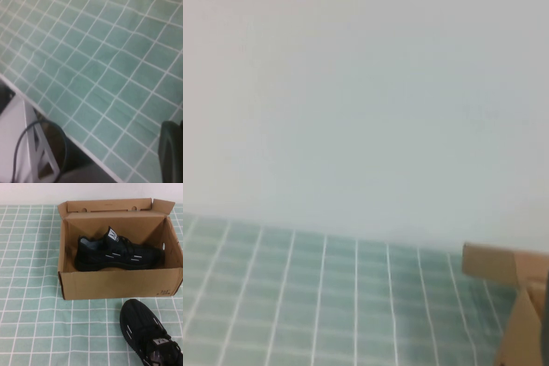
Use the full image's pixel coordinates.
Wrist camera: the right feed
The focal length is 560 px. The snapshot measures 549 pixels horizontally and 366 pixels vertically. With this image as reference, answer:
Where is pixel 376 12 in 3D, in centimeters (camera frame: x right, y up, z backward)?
(1.3, 20.4, -67.8)

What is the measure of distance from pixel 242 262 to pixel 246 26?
29.9cm

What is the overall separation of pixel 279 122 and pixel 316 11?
0.154 meters

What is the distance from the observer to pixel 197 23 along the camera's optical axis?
27.25 inches

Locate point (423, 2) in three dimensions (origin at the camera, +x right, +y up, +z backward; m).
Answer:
(0.069, 0.214, -0.671)

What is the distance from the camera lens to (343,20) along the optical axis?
26.89 inches

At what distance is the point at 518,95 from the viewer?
725mm

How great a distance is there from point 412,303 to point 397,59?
1.013 ft

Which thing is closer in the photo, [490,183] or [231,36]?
[231,36]

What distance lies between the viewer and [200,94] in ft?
2.416

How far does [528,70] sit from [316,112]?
10.89 inches

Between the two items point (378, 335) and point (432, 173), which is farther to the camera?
point (432, 173)

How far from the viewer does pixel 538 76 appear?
713mm

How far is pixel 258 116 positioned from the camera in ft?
2.455

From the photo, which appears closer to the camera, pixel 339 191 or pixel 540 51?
pixel 540 51

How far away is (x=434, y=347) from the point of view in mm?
646

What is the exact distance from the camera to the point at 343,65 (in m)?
0.710
